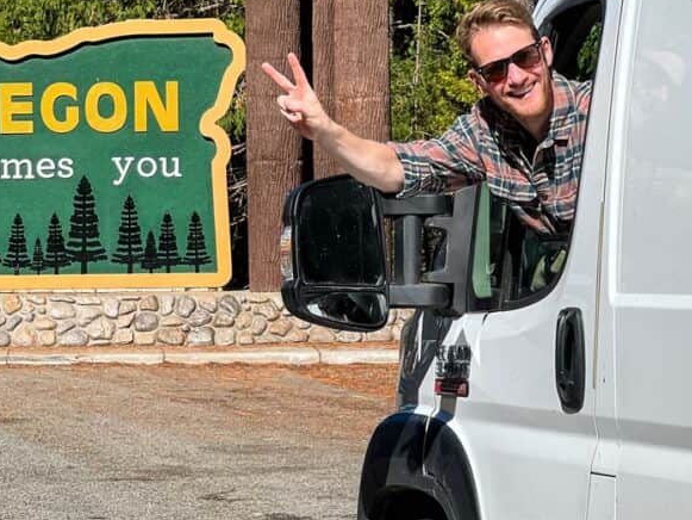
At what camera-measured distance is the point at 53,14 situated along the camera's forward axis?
31.2 metres

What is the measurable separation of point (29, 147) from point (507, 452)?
1869 centimetres

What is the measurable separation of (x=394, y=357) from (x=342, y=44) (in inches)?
141

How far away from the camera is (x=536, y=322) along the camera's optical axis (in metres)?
3.91

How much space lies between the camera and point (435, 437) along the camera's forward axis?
4.47m

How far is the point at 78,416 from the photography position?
49.1ft

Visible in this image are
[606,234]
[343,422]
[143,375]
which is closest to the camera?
[606,234]

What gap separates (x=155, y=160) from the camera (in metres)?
22.1

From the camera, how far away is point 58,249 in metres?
22.1

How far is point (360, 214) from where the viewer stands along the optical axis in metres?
4.18

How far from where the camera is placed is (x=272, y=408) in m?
15.6

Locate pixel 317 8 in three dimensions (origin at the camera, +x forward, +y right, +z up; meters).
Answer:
(21.49, -0.34, 2.95)

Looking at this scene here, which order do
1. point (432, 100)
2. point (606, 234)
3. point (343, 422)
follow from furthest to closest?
point (432, 100) > point (343, 422) > point (606, 234)

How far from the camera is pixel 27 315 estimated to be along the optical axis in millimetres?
21709

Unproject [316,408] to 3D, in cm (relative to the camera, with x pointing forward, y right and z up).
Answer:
(1565, -25, -126)

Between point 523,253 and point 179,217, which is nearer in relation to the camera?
point 523,253

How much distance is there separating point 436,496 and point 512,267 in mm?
602

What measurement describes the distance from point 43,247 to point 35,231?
0.22 meters

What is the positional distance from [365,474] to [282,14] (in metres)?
16.3

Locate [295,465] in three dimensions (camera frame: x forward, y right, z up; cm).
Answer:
(1187, -32, -133)

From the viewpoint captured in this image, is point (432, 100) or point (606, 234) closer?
point (606, 234)

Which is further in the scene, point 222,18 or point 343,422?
point 222,18

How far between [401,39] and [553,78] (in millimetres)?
28642
